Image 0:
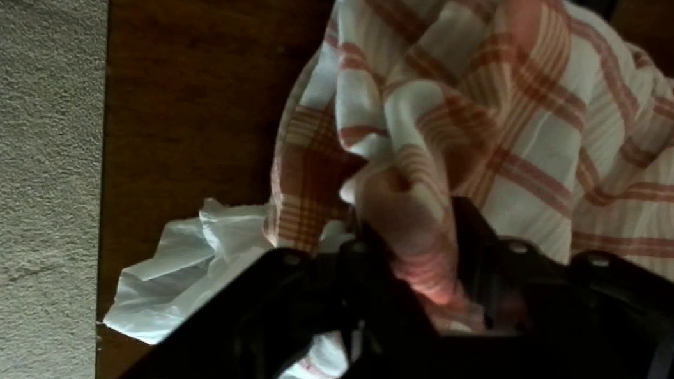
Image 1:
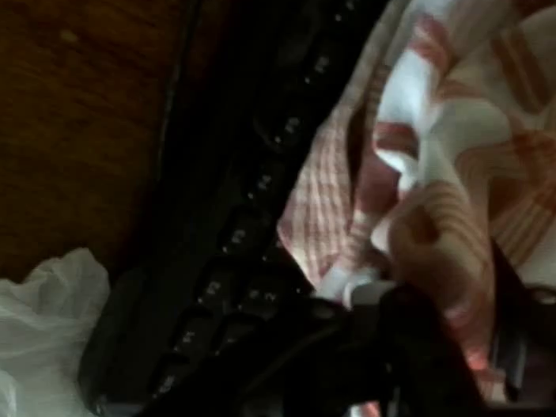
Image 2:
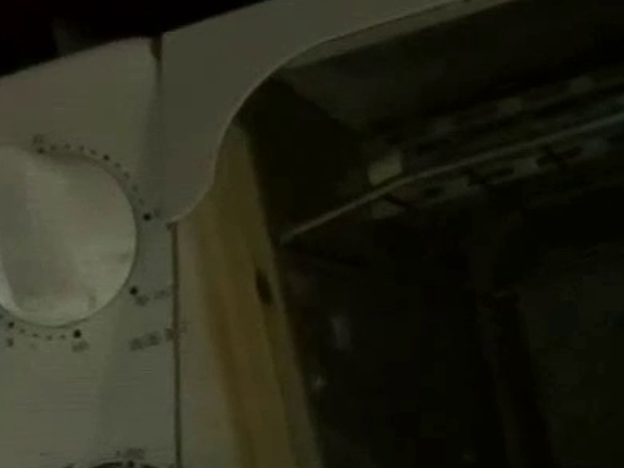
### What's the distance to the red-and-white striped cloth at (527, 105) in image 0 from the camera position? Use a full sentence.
The red-and-white striped cloth at (527, 105) in image 0 sits 0.170 m from the camera.

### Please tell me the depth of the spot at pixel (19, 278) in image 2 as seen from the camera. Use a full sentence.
The camera sees the spot at pixel (19, 278) in image 2 at a depth of 0.275 m.

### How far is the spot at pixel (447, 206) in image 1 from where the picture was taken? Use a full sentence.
The range from the camera to the spot at pixel (447, 206) in image 1 is 0.126 m.

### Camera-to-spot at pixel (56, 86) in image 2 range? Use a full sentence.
The spot at pixel (56, 86) in image 2 has a depth from the camera of 0.295 m.

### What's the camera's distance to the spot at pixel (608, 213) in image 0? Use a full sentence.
In camera coordinates, the spot at pixel (608, 213) in image 0 has a depth of 0.234 m.

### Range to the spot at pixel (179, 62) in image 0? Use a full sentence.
The depth of the spot at pixel (179, 62) in image 0 is 0.192 m.

